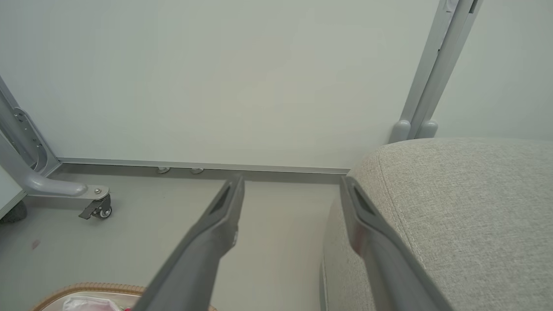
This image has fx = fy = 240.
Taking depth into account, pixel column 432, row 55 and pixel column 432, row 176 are thirty-six centimetres apart.
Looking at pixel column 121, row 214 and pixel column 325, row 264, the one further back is pixel column 121, row 214.
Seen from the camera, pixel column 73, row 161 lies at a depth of seventy-one centimetres.
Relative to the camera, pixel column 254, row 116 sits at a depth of fifty-nine centimetres.
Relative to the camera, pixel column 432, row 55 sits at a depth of forty-eight centimetres.
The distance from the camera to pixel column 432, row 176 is twenty-five centimetres.
